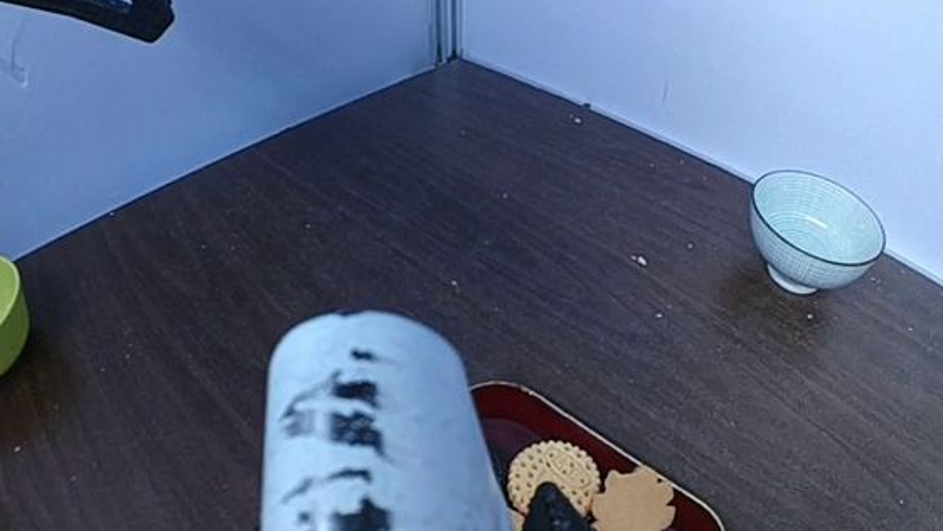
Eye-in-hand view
If the gripper must move toward the brown cookie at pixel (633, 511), should it shift right or left in the camera image?
Answer: right
Gust hitting the brown cookie on its centre-facing side: would it move left or right in the photo?
Answer: right
